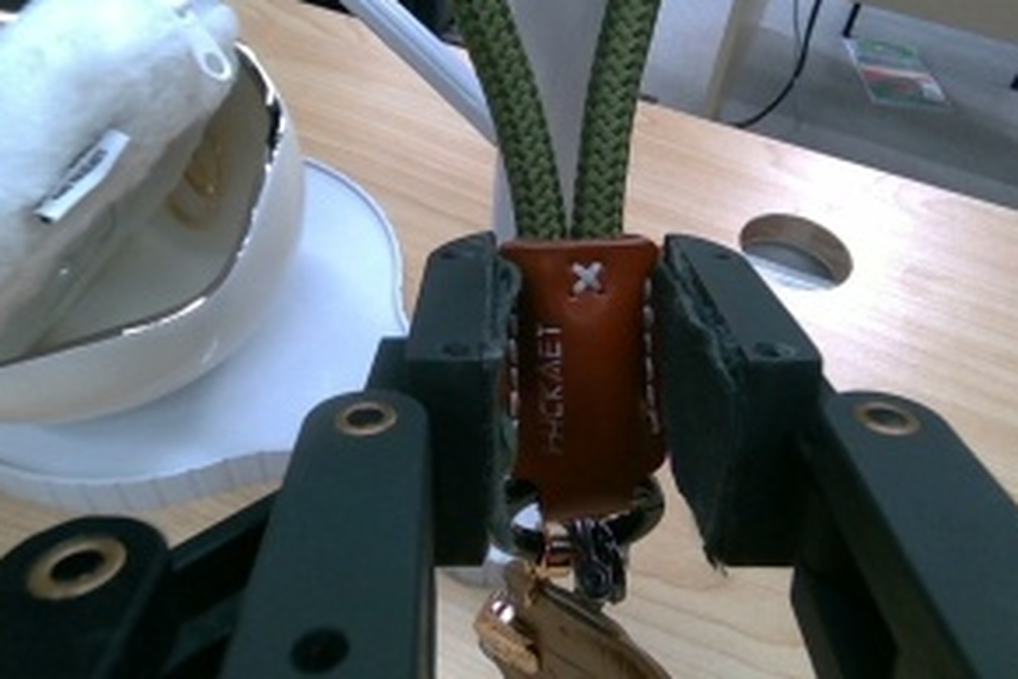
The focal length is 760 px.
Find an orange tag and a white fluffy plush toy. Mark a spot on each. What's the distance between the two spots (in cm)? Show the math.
Orange tag: pixel (585, 397), depth ≈ 9.5 cm
White fluffy plush toy: pixel (50, 148), depth ≈ 15.0 cm
Difference in the image plane ≈ 10.8 cm
Depth difference = 15.0 - 9.5 = 5.5 cm
Straight-line distance = √(difference in the image plane² + depth difference²) = √(10.8² + 5.5²) = 12.1 cm
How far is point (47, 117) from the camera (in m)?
0.149
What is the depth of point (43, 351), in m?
0.183
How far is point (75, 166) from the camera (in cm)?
15.6
